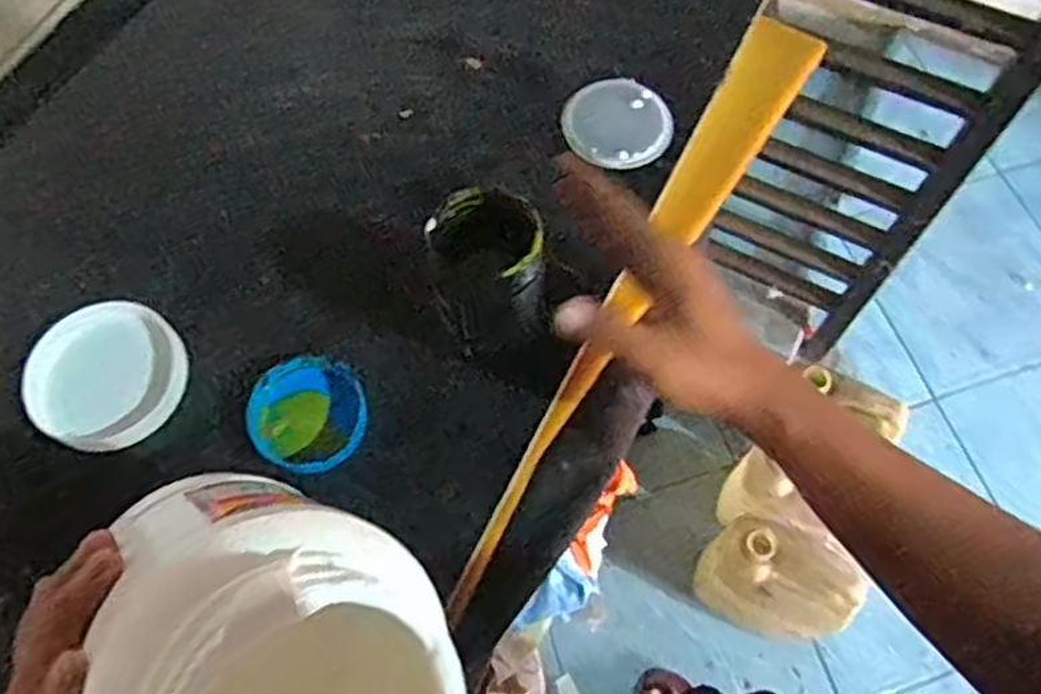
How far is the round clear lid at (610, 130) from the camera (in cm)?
56.3
